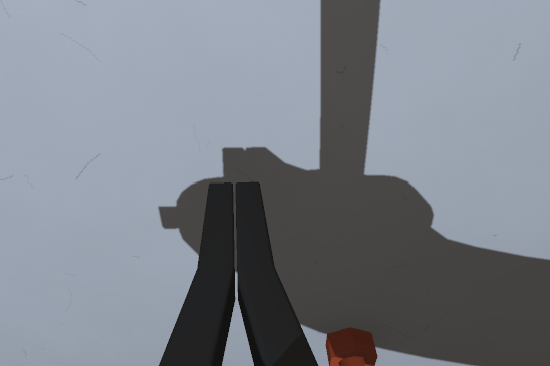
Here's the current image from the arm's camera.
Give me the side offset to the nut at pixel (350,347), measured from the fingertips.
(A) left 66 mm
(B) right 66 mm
B
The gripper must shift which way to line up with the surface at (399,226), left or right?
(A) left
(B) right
B
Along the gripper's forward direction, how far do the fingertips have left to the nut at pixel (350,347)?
12 mm
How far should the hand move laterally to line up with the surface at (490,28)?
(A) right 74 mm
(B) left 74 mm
A
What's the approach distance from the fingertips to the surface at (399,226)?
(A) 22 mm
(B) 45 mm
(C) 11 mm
A
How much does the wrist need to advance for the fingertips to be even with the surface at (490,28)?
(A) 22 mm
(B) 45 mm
A
